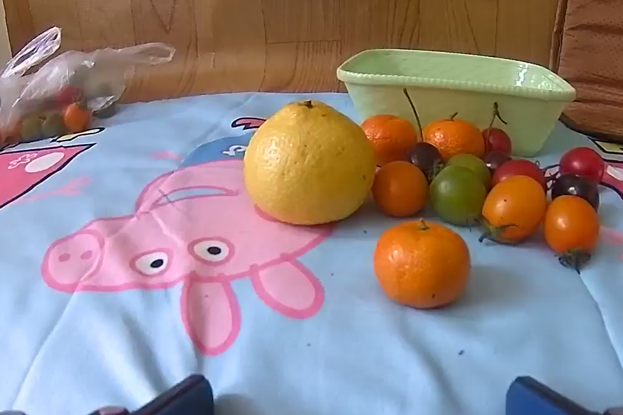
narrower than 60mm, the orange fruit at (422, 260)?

Yes.

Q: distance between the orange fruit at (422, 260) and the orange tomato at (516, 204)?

61mm.

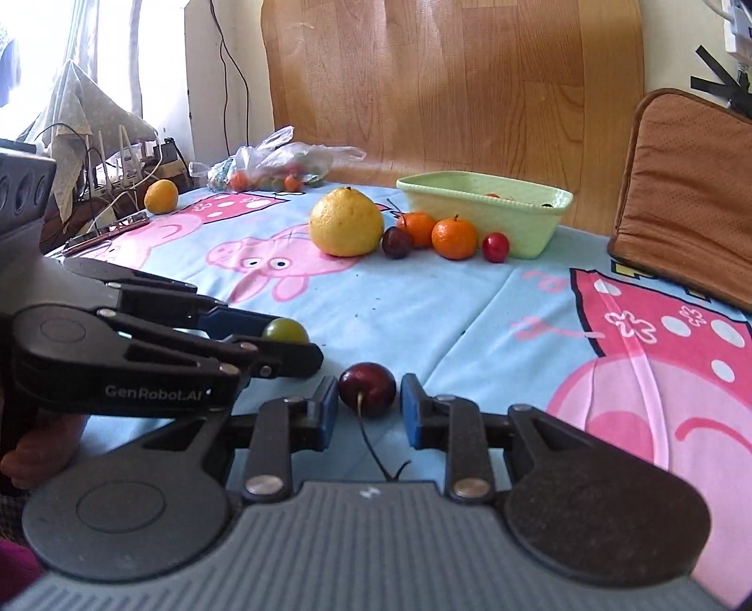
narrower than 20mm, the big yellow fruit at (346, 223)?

No.

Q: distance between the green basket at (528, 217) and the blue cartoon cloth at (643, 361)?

124mm.

